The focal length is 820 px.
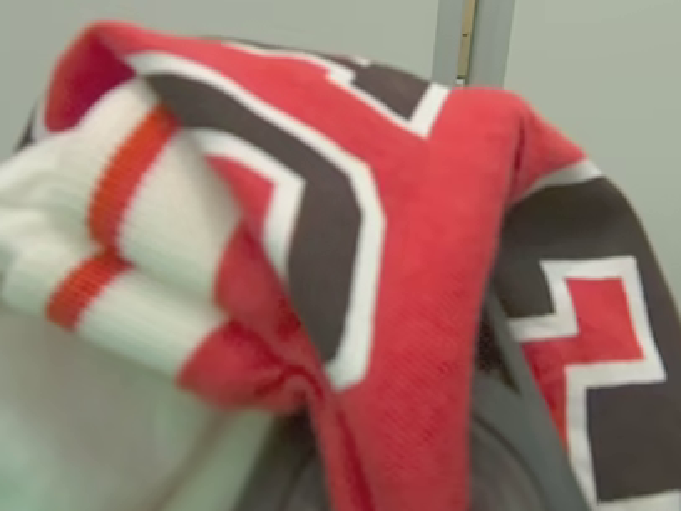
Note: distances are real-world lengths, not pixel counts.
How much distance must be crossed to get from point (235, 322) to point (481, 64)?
2.550ft

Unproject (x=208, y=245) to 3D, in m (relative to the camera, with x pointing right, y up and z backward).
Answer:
(-0.011, 0.001, -0.071)

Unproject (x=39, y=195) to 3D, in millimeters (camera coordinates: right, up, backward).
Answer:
(-27, 5, -74)

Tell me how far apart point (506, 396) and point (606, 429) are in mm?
29

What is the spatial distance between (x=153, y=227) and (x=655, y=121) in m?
0.950

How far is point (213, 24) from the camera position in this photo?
704 mm

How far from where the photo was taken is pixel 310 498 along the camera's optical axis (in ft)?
0.229

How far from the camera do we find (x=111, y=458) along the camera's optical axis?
3.11 inches

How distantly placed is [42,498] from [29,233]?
0.082 feet

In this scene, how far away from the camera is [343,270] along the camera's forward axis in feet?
0.222

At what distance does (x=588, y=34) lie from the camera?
85.3 centimetres

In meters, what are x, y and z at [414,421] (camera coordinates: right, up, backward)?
(0.006, -0.013, -0.067)

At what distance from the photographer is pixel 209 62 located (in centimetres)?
7.4

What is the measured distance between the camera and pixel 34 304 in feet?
0.241

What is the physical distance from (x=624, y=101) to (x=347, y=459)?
35.89 inches

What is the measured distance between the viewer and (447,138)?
3.13 inches

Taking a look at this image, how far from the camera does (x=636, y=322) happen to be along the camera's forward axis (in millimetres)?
106
